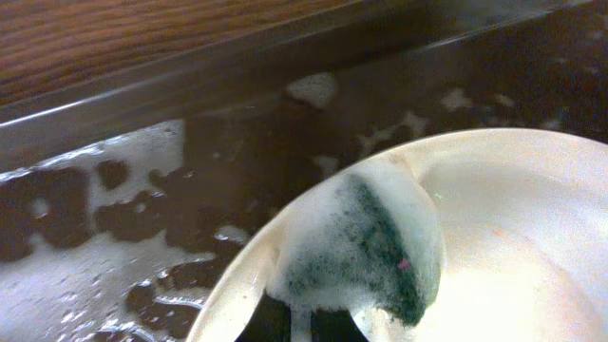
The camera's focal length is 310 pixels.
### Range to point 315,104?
Around 10 cm

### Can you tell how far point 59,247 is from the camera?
Around 10 cm

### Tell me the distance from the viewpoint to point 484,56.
Around 10 cm

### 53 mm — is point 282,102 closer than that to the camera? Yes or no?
No

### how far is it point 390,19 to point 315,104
Around 4 cm

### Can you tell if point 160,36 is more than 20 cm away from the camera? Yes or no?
No

